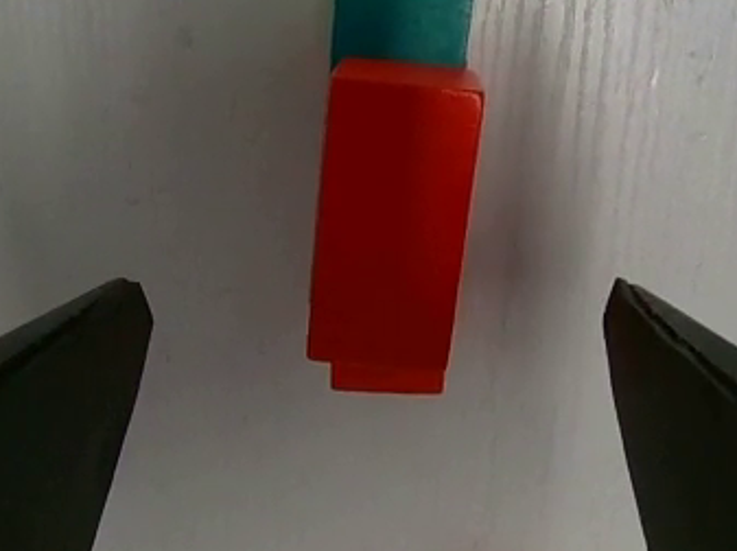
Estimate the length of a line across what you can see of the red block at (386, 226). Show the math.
True span ≈ 2.4 cm
Endpoints: (319, 220), (465, 234)
Span in the image = √((465 - 319)² + (234 - 220)²) = 147 px
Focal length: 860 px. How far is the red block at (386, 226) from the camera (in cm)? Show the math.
Distance = focal length · true span / span in the image = 860 · 2.4 / 147 = 14.0 cm
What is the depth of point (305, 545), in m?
0.231
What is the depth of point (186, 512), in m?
0.227
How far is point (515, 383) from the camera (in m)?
0.218
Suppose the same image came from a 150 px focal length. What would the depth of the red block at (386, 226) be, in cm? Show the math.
Distance = focal length · true span / span in the image = 150 · 2.4 / 147 = 2.4 cm
